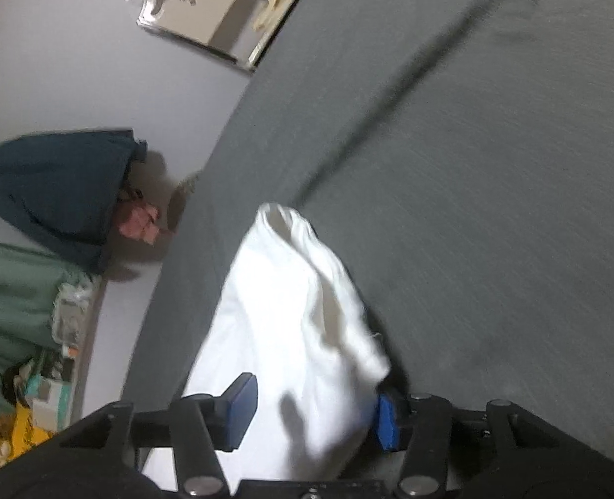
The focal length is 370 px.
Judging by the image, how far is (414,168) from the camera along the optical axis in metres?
0.16

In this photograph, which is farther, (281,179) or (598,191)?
(281,179)

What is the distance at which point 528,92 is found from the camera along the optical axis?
11.3 cm

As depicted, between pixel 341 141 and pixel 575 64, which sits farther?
pixel 341 141

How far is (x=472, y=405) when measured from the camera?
0.333 feet

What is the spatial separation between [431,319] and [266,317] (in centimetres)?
9.6

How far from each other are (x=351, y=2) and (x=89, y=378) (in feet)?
3.87

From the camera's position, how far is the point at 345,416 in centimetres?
11.1

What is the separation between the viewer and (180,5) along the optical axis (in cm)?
120.7

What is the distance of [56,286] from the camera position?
4.072ft

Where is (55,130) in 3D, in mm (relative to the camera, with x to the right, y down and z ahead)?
(-1130, -579, 1337)

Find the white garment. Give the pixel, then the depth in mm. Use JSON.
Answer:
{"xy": [291, 345], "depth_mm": 148}

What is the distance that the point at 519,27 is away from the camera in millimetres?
123

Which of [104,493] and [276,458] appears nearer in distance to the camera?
[104,493]

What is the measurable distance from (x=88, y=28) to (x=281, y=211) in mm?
1622

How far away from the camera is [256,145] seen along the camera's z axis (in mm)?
391

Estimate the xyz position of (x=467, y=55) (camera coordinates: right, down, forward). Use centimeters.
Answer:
(7.5, -9.6, 14.9)

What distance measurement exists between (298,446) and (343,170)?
148mm
